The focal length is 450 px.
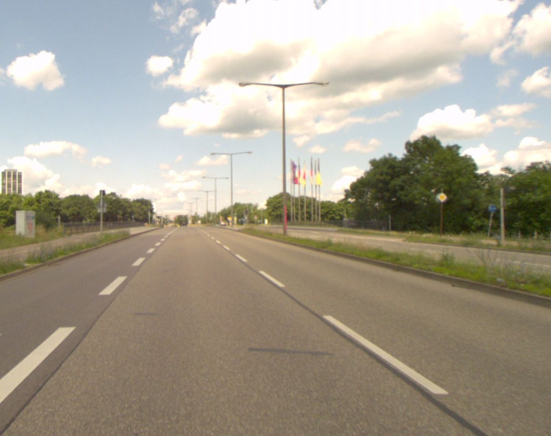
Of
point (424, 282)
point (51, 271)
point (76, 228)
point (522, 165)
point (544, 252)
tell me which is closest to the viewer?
point (424, 282)

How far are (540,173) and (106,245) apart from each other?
34435 mm

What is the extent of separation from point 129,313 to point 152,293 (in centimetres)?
209

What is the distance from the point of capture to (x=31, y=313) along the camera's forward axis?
767cm

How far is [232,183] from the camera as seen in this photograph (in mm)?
62298

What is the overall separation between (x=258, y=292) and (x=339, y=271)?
4238 millimetres

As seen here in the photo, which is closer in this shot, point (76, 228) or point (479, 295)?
point (479, 295)

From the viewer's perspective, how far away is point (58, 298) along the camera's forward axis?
9.16 meters

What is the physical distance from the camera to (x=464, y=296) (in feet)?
32.2

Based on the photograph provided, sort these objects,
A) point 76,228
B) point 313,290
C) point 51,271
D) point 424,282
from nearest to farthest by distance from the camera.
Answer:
point 313,290 → point 424,282 → point 51,271 → point 76,228

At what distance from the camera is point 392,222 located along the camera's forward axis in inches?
2182

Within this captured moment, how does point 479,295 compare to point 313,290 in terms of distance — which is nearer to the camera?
point 479,295

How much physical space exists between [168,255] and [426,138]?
38285 millimetres

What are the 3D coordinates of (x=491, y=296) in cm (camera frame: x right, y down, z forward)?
(369, 141, 927)

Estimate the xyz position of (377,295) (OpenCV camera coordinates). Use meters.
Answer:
(1.89, 1.56, 9.77)

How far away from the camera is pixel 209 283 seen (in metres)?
11.2

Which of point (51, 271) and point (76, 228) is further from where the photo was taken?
point (76, 228)

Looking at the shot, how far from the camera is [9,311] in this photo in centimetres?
784

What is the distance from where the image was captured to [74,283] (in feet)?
37.7

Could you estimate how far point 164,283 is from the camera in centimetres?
1131

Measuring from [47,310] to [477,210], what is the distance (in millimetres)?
43138

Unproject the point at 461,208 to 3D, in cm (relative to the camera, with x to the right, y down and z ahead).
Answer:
(1591, -79, 4616)

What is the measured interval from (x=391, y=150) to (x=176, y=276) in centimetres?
4510
